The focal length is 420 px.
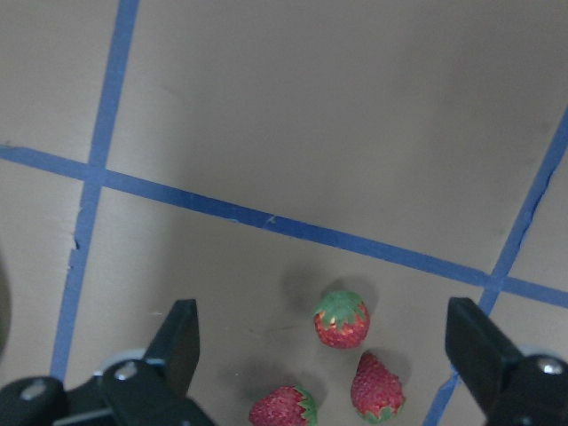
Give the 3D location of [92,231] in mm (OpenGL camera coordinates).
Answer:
(-111, -11, -232)

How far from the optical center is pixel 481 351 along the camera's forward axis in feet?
0.384

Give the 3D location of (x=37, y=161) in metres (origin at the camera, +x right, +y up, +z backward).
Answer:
(-0.136, 0.027, -0.222)

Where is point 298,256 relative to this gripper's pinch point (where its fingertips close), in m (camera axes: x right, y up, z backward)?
(-0.007, 0.013, -0.078)

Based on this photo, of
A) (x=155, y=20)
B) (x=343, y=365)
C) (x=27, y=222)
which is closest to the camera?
(x=155, y=20)

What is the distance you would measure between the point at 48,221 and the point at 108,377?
6.54 inches

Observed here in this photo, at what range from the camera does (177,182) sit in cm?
22.6

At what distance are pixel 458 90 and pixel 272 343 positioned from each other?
0.583ft

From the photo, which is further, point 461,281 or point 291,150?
point 461,281

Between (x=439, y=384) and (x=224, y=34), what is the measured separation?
24.1cm

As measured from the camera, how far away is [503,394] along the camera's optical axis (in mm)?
93

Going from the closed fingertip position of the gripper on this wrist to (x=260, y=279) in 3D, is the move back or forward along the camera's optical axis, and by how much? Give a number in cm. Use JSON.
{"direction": "forward", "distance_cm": 8.1}

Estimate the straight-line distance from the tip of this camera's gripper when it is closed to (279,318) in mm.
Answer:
93

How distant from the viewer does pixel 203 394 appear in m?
0.260

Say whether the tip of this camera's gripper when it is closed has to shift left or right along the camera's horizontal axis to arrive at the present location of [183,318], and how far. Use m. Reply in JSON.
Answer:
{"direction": "left", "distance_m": 0.045}

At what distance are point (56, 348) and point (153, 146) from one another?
0.139 m

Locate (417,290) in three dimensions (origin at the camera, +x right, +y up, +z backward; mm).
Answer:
(74, -46, -244)

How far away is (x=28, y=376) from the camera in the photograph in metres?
0.255

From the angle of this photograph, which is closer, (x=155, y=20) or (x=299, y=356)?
(x=155, y=20)

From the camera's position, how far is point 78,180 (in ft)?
0.737

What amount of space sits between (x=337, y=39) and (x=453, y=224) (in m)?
0.119

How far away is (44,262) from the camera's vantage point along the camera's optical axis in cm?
23.6

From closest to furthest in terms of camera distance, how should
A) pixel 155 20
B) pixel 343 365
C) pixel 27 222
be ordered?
pixel 155 20 → pixel 27 222 → pixel 343 365

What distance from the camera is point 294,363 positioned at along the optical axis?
25.5 centimetres

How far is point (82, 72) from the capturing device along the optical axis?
0.692 ft

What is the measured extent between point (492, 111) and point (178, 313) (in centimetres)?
18.7

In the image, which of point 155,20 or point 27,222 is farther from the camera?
point 27,222
